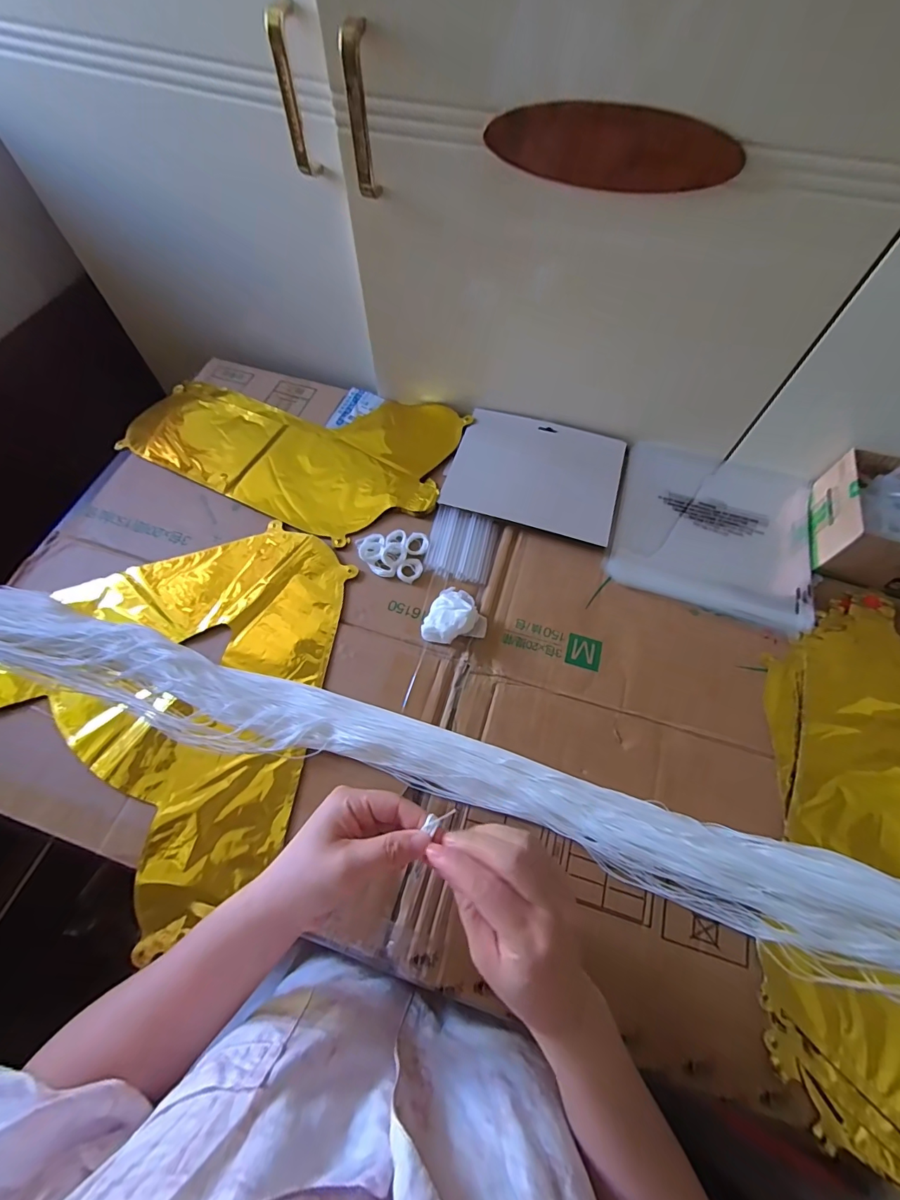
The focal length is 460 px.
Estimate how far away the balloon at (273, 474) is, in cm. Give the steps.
Edges: (118, 447), (428, 477)
Real span ≈ 39.0 cm
Apparent span = sqrt((428 - 118)^2 + (477 - 447)^2) = 311 px
Depth = focal length * real span / apparent span = 460 * 39.0 / 311 = 57.7 cm
